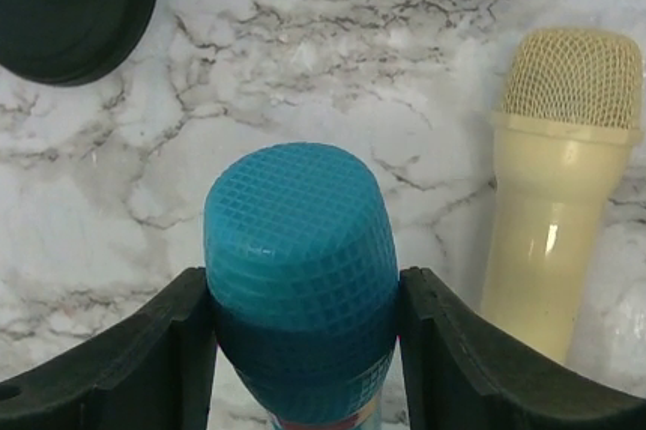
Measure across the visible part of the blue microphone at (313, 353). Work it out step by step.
Real size ~ 3.6 cm
Edges: (224, 353), (391, 353)
Size in the image = 391 - 224 = 167 px
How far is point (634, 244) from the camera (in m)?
0.23
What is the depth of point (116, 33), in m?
0.27
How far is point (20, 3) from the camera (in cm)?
27.5
